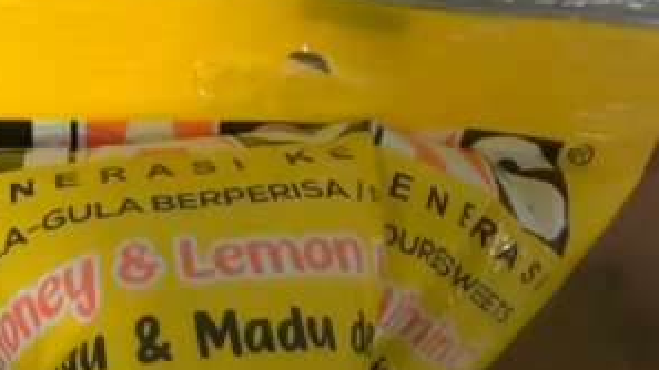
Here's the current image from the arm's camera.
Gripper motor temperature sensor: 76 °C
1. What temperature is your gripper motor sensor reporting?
Your gripper motor sensor reports 76 °C.
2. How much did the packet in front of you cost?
Can't tell from the photo.
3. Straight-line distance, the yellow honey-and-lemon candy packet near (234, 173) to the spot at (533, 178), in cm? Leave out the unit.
4.3
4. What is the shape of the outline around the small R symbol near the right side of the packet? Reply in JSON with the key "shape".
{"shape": "circle"}
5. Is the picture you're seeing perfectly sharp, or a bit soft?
The picture is a bit soft, with slightly blurry edges on the lettering.
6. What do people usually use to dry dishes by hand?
A dish towel.
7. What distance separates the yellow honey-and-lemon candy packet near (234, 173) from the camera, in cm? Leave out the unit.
8.2
